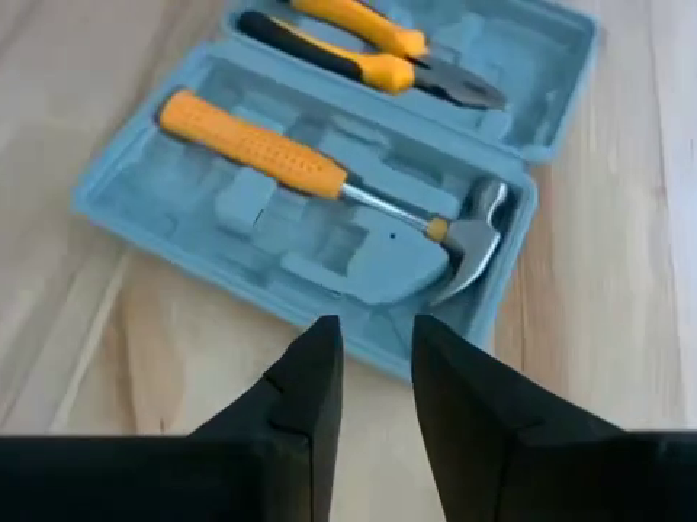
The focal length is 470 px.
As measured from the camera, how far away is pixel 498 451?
0.061 metres

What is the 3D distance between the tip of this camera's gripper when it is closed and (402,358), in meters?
0.102

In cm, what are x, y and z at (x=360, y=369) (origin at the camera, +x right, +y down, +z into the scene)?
(0.6, 5.1, 22.2)

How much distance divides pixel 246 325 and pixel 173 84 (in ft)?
0.450

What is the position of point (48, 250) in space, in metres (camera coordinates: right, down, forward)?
(-0.151, -0.005, 0.234)

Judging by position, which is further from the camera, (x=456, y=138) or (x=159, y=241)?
(x=456, y=138)

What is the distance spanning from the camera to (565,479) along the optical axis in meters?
0.047

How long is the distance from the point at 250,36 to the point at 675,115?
0.266 metres

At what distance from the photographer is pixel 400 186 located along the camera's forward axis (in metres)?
0.248

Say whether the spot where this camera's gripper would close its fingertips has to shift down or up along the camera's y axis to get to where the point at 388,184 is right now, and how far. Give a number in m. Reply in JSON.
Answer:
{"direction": "up", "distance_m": 0.058}

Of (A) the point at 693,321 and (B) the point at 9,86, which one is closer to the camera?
(A) the point at 693,321

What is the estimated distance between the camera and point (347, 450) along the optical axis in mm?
208

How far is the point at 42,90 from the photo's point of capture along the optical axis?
27.2cm

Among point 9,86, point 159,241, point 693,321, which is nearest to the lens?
point 159,241

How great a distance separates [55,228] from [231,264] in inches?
3.95

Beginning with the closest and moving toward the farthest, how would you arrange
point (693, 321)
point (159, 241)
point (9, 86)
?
point (159, 241) → point (693, 321) → point (9, 86)

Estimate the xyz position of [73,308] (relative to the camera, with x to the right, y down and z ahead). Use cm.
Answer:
(-13.2, 2.3, 22.4)

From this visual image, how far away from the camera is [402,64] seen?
0.272 m

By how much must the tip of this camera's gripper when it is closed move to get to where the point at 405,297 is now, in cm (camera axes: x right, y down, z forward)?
(1.7, -0.1, 11.2)

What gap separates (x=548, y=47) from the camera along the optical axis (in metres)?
0.302

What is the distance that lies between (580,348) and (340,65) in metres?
0.198

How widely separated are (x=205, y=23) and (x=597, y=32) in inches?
9.81

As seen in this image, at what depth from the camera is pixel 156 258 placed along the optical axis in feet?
0.776

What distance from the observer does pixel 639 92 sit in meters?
0.301

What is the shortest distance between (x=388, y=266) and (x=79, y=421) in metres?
0.154

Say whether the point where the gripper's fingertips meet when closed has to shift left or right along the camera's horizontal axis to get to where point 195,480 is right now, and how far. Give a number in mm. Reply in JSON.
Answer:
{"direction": "left", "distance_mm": 21}

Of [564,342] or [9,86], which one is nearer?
[564,342]
